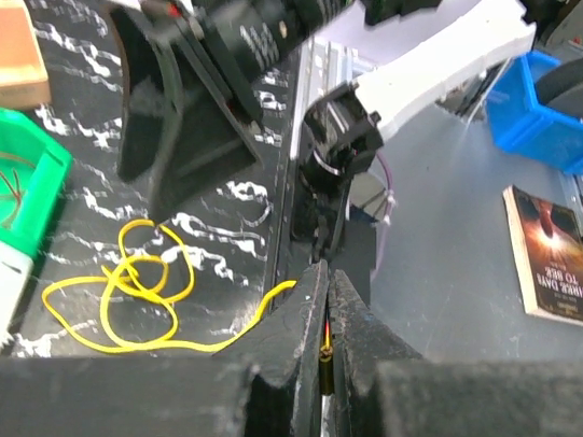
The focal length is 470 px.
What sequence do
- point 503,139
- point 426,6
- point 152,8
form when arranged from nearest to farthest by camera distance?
point 152,8 < point 426,6 < point 503,139

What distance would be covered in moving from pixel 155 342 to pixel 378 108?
329 mm

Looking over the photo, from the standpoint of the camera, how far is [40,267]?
47.0cm

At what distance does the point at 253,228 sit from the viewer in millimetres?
564

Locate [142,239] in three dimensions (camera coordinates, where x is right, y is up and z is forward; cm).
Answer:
(-15.8, -2.2, 51.6)

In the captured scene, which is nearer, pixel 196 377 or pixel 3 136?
pixel 196 377

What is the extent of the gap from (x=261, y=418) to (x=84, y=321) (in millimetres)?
464

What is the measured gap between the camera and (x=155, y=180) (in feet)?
0.96

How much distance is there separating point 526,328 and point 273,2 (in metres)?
0.55

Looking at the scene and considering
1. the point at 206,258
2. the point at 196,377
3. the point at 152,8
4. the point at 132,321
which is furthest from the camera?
the point at 206,258

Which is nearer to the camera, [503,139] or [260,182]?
[260,182]

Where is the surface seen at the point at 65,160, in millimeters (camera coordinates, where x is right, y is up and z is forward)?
(-230, 59, 497)

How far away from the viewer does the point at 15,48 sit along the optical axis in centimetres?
55.4

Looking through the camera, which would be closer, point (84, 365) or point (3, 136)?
point (84, 365)

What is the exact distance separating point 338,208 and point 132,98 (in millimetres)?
311

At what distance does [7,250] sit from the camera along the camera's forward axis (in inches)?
16.55

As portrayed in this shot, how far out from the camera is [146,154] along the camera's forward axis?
35.2cm

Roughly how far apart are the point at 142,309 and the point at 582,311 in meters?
0.60

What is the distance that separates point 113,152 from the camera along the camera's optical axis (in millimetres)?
559

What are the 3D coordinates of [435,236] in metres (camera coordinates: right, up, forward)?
(0.205, -0.025, 0.645)

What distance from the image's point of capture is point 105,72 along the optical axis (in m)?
0.61

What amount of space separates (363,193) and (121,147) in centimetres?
37.4

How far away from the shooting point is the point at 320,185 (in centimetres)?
58.3
